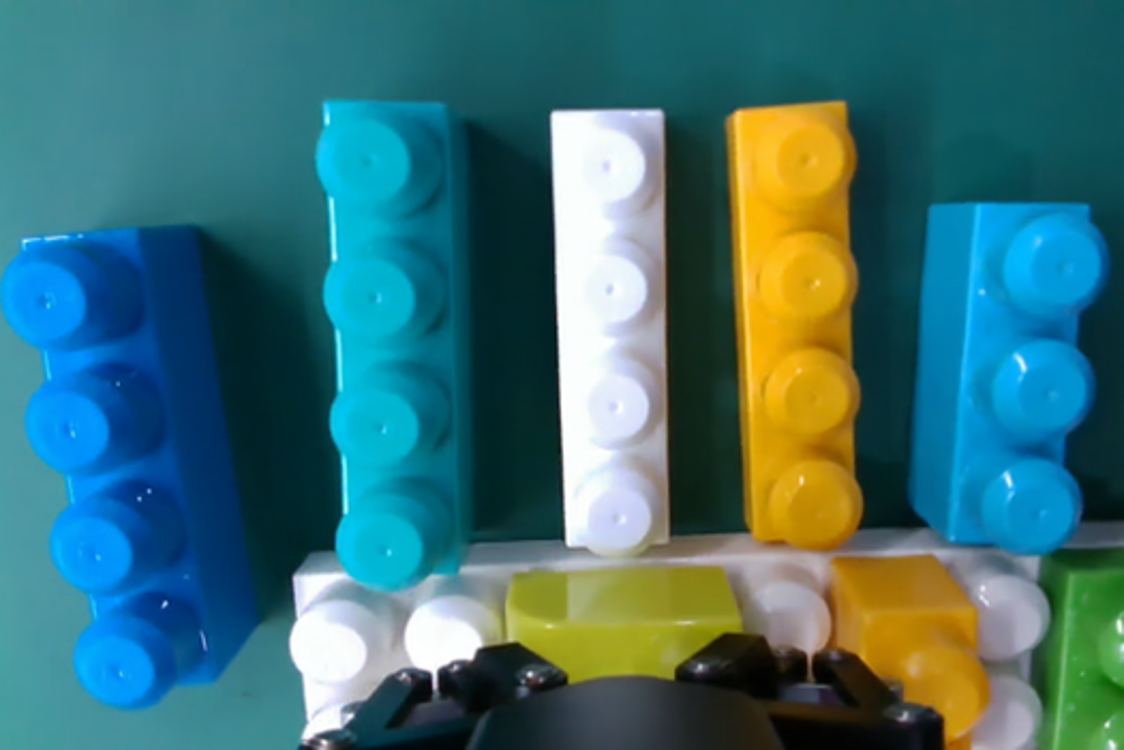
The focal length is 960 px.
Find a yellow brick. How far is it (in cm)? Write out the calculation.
Location: (791, 151)
Edges: (791, 106), (799, 545)
Size in pixels = sqrt((799 - 791)^2 + (545 - 106)^2) = 439 px
True size: about 12.0 cm
Distance = focal length * true size / size in pixels = 960 * 12.0 / 439 = 26.2 cm
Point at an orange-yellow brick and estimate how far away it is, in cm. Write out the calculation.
Location: (906, 613)
Edges: (837, 559), (987, 690)
Size in pixels = sqrt((987 - 837)^2 + (690 - 559)^2) = 199 px
True size: about 5.6 cm
Distance = focal length * true size / size in pixels = 960 * 5.6 / 199 = 27.0 cm
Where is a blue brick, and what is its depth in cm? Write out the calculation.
Location: (101, 290)
Edges: (93, 233), (166, 692)
Size in pixels = sqrt((166 - 93)^2 + (692 - 233)^2) = 465 px
True size: about 12.0 cm
Distance = focal length * true size / size in pixels = 960 * 12.0 / 465 = 24.8 cm
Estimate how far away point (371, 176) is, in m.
0.23
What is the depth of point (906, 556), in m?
0.28
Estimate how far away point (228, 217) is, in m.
0.29
